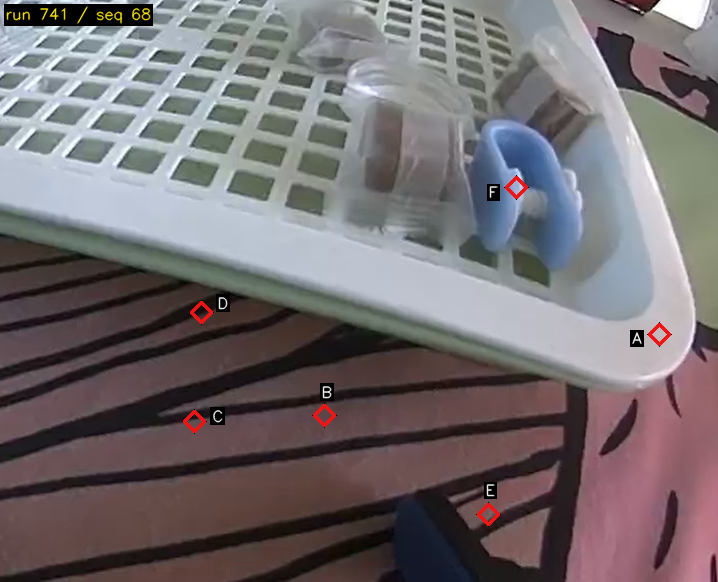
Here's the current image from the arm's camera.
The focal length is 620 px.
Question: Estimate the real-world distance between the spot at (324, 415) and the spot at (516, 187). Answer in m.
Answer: approximately 0.075 m

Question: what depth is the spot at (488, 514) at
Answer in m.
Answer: approximately 0.129 m

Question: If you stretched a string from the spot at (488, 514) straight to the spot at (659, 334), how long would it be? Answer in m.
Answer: approximately 0.054 m

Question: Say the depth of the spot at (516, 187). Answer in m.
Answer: approximately 0.155 m

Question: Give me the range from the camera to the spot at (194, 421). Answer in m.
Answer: approximately 0.127 m

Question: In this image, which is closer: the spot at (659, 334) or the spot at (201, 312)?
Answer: the spot at (659, 334)

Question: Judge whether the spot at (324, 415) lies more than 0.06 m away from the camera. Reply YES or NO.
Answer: YES

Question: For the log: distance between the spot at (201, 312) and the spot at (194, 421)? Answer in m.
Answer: approximately 0.030 m

